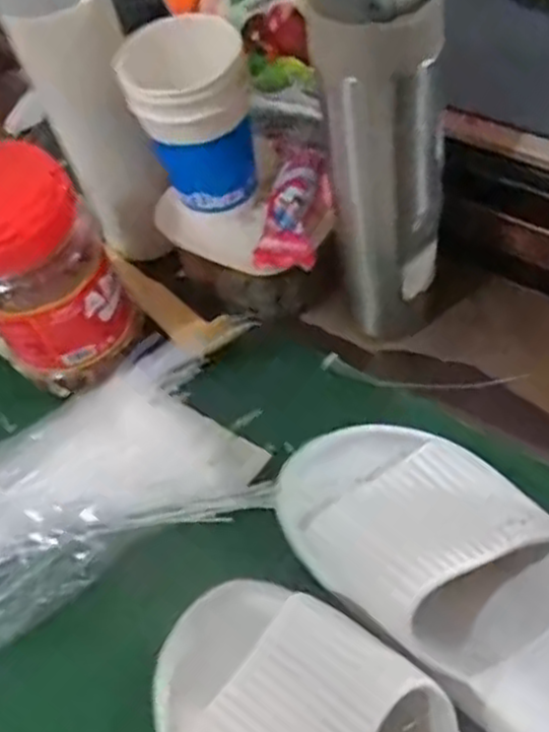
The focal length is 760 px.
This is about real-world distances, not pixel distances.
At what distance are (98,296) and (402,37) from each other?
23.6cm

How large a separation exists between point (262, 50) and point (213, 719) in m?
0.39

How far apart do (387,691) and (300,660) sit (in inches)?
1.89

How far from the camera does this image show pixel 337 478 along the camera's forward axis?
42.9 cm

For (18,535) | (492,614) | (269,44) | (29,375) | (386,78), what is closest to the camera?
(492,614)

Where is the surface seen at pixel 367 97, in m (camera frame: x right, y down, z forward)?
(0.049, -0.132, 0.412)

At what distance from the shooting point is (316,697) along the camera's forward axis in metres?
0.32

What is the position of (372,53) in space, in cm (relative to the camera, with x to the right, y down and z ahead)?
(4.9, -14.6, 39.2)

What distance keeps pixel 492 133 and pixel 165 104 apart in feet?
0.64

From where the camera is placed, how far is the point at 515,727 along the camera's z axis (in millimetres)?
327

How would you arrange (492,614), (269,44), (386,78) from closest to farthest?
(492,614)
(386,78)
(269,44)

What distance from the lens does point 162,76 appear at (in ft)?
1.55

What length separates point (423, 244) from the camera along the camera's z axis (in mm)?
487

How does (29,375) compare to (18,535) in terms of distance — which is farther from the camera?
(29,375)

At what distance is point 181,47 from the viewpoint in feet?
1.57

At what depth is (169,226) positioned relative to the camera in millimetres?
532

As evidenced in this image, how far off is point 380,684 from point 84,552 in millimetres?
192

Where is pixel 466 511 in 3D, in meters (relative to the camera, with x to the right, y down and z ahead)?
(0.096, 0.072, 0.367)

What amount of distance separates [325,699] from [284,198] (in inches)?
12.23

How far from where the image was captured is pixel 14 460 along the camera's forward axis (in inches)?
18.31

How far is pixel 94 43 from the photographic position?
51.8 centimetres

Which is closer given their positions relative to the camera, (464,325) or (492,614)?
(492,614)
